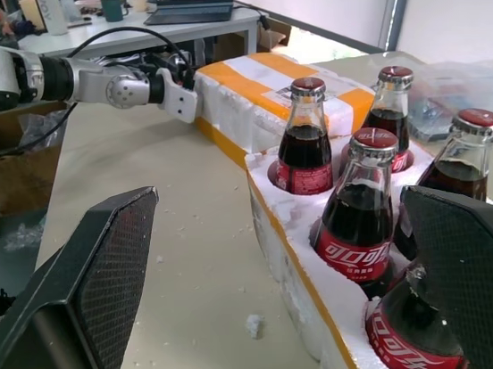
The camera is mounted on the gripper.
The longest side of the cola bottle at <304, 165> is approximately 99 mm.
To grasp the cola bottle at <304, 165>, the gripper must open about 37 mm.
